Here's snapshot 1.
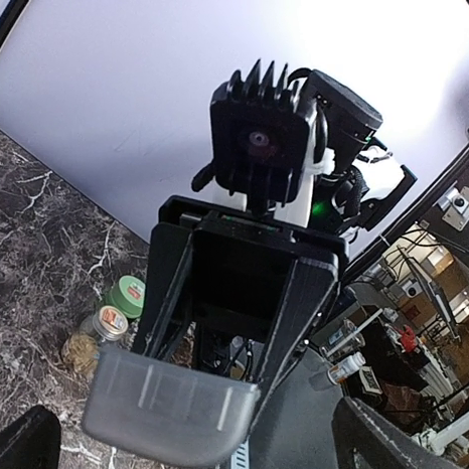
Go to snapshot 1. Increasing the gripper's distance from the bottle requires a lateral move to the right.
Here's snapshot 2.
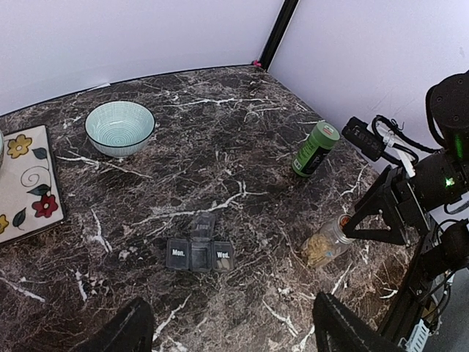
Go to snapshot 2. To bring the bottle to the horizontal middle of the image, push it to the left.
